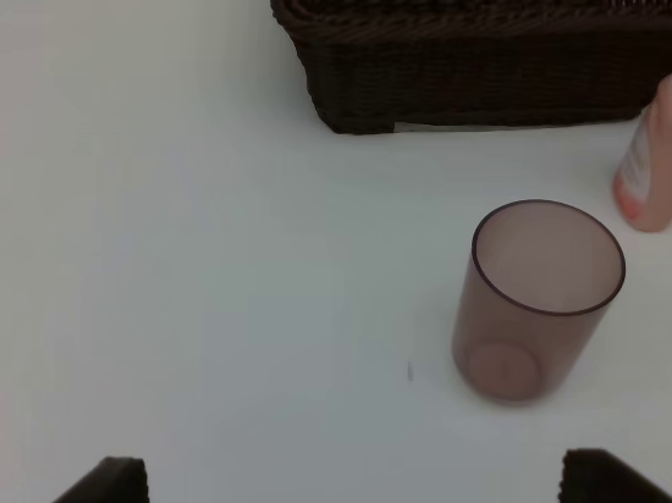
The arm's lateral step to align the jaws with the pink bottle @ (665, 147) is 19.0 cm right.
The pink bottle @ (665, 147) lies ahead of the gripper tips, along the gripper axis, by 32.7 cm.
